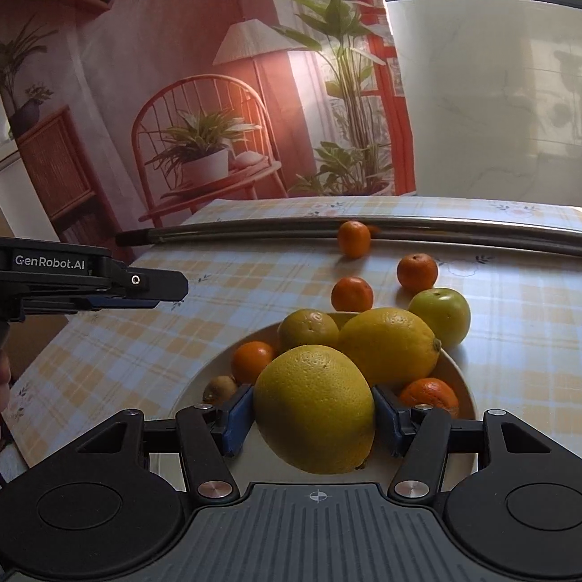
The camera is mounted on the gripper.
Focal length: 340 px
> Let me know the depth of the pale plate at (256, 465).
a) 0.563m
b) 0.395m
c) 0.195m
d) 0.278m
c
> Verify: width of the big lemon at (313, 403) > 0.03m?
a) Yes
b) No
a
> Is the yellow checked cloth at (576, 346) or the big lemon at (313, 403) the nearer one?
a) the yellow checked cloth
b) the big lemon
b
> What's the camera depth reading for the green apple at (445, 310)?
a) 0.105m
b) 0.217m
b
